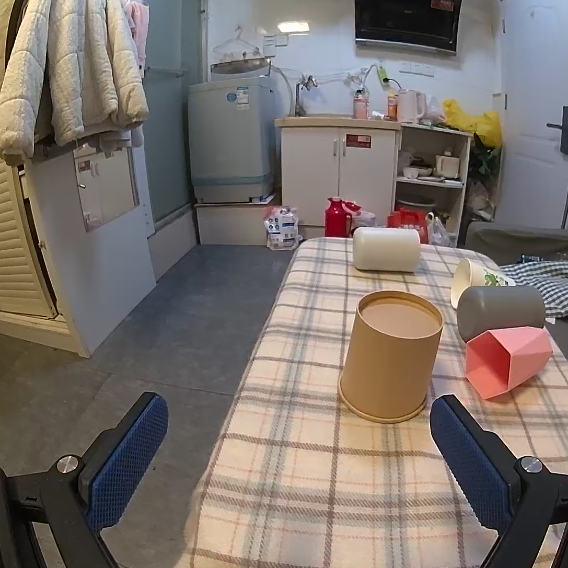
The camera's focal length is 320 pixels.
If the two objects switched spots, which would shift right in the camera's view, the grey cup at [501, 311] or the tan cup at [389, 358]?
Answer:
The tan cup
If the grey cup at [501, 311]'s image x-coordinate (increasing rightward) were mistakenly reported using the tan cup at [389, 358]'s, would the value be too large or too small?
Answer:
Too small
To lose sight of the pink faceted cup at [509, 360] as quickly as possible by panning, which way should the camera go, left or right?
Answer:
Left
Dragging both straight at the camera, does the grey cup at [501, 311] reach it before the cream cup at [386, 256]?
Answer:
Yes
